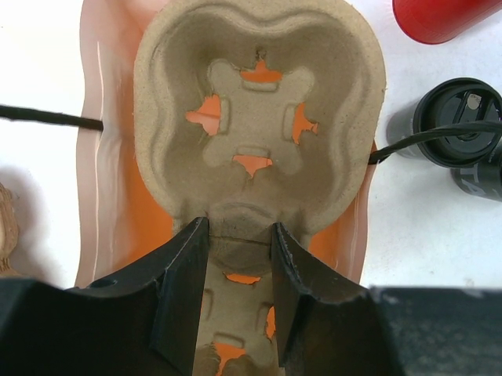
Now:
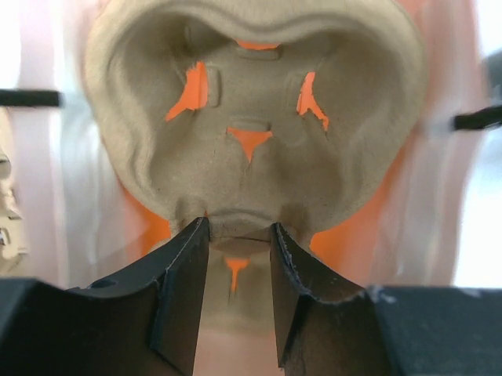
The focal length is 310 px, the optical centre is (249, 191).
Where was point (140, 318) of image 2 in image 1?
on the gripper
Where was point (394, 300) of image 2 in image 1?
on the gripper
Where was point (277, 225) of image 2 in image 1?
on the gripper
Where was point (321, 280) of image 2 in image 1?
on the gripper
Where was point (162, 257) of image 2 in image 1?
on the gripper
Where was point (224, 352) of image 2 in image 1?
out of view
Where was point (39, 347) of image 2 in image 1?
on the gripper
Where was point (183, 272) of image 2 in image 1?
on the gripper
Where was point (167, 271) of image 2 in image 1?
on the gripper
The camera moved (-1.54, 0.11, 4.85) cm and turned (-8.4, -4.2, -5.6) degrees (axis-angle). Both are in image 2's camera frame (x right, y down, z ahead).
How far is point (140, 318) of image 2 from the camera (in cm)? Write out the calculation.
Same point in image 1: it moves with the camera, so can't triangulate
Estimated depth ≈ 5.9 cm
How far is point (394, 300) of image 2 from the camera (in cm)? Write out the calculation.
Same point in image 1: it moves with the camera, so can't triangulate
Estimated depth ≈ 3.2 cm
